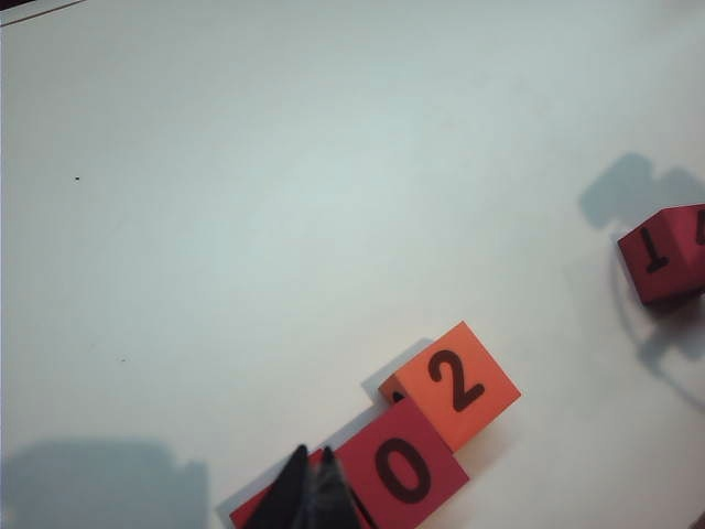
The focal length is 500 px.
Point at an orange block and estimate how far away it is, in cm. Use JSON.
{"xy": [454, 380], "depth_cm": 26.6}
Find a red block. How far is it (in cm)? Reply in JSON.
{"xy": [664, 248], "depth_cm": 33.1}
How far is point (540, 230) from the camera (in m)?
0.369
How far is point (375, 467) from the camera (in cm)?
24.4
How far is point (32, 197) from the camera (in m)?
0.329
